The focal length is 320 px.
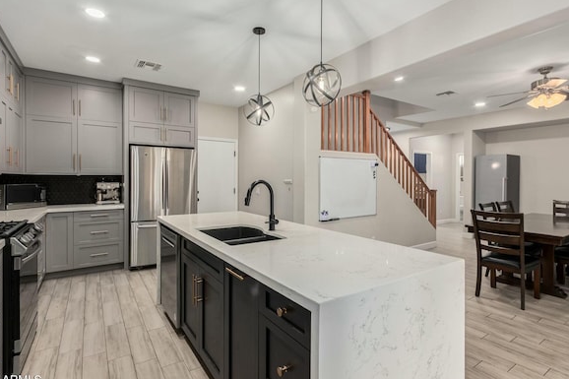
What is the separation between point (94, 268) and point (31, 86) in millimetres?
2465

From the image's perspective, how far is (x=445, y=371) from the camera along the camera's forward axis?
1410mm

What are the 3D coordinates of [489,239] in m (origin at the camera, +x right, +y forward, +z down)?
(2.13, 3.26, 0.52)

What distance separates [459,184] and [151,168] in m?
8.39

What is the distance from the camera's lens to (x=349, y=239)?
6.68 feet

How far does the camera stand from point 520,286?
3.30 m

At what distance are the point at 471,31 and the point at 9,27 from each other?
3990mm

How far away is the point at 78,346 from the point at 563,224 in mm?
4968

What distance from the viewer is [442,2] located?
2485mm

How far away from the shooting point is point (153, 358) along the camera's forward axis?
2246 millimetres

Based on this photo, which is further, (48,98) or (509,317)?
(48,98)

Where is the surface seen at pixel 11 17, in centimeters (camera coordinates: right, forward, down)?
(-237, 274, -149)

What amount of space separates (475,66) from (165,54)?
375 centimetres

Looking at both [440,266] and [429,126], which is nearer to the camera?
[440,266]

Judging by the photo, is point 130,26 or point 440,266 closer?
point 440,266

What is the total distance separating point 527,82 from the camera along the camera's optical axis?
454cm

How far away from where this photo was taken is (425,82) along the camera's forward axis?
4.57 metres

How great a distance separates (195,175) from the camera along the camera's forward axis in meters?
4.86

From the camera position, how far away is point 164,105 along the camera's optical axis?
472 centimetres

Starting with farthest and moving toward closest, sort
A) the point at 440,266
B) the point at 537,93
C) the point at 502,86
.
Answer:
the point at 502,86, the point at 537,93, the point at 440,266

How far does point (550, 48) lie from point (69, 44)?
16.8 ft

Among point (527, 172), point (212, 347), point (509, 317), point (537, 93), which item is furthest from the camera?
point (527, 172)

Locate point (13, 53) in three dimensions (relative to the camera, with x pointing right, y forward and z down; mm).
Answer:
(-2933, 3424, -1470)
